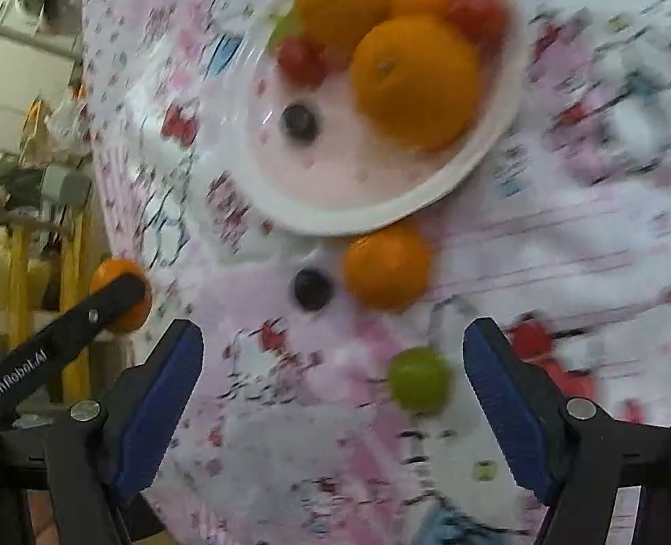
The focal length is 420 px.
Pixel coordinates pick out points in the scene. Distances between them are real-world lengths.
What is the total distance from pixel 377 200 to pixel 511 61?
96 mm

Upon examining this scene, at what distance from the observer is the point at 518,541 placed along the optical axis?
0.483 feet

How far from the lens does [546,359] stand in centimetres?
16.1

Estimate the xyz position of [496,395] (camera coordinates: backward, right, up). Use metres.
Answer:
(-0.094, 0.038, -0.031)

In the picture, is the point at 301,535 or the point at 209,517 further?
the point at 209,517

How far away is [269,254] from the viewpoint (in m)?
0.26

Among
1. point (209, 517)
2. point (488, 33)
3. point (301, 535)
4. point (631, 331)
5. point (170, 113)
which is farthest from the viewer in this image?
point (170, 113)

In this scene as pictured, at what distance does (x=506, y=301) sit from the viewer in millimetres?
176

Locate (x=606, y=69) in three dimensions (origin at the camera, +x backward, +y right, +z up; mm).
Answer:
(-143, 122, 85)

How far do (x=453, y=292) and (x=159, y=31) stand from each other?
14.46 inches

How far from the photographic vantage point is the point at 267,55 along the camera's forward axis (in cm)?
26.3

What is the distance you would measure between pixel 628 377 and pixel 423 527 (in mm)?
116

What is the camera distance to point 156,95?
32.5cm

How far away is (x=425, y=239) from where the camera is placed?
201mm

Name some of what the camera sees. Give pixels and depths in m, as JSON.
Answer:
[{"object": "loose mandarin", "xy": [388, 265], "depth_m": 0.188}, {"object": "green grape", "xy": [419, 378], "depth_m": 0.182}, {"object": "dark grape", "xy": [299, 120], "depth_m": 0.240}, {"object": "plate", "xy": [321, 206], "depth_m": 0.228}]

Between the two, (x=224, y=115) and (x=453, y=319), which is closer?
(x=453, y=319)

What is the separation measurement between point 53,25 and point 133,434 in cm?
89.2

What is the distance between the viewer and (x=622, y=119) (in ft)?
0.46
